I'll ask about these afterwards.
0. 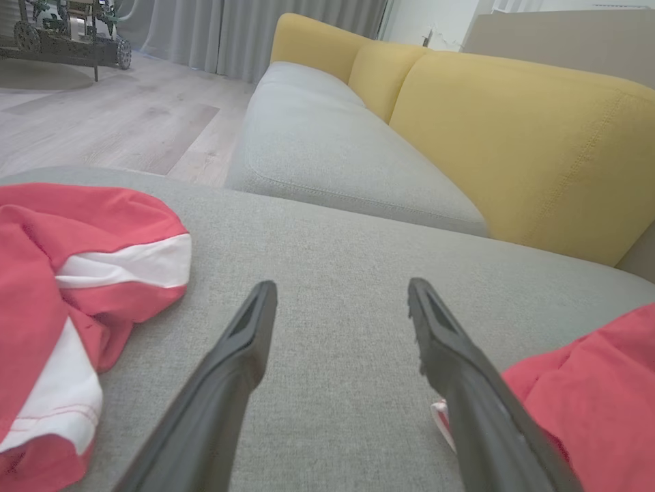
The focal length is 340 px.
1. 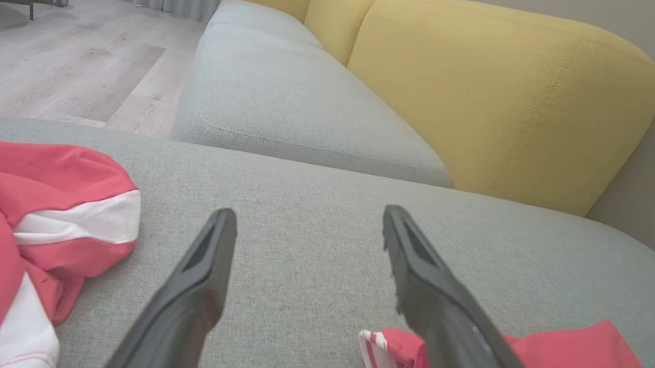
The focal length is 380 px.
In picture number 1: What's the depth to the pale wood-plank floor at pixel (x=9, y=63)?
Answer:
1.29 meters
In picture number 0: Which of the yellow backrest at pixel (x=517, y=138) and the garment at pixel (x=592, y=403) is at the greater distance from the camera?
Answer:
the yellow backrest
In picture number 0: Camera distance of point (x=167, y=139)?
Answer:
1.46 meters
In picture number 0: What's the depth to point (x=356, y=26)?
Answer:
3.04 meters
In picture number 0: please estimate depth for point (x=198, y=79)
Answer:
2.63 meters
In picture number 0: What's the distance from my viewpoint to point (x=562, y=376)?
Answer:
0.22 meters
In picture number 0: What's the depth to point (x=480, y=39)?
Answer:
1.51 meters
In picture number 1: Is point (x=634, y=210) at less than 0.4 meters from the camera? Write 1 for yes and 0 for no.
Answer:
0
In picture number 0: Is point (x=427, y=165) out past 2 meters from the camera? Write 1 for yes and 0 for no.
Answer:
0
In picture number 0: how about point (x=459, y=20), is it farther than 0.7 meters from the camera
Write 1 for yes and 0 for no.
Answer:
1
